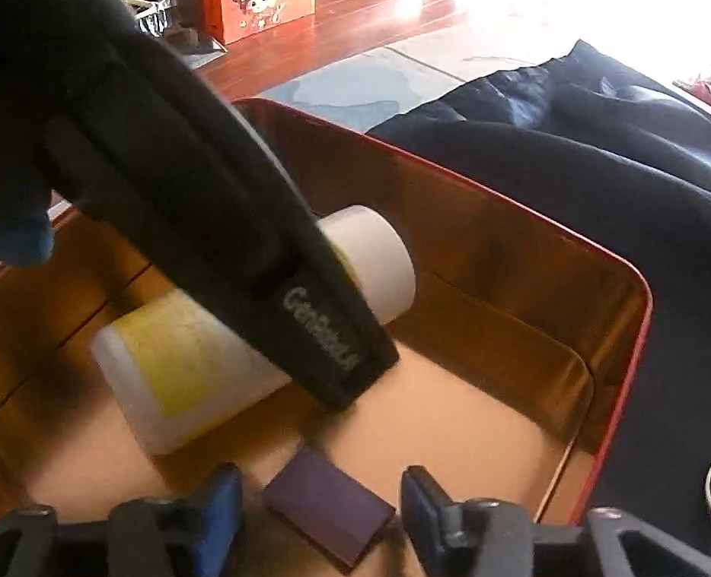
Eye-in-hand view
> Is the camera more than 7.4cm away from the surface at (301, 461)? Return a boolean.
true
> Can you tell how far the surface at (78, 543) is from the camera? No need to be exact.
around 8cm
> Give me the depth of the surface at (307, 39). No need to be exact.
around 208cm
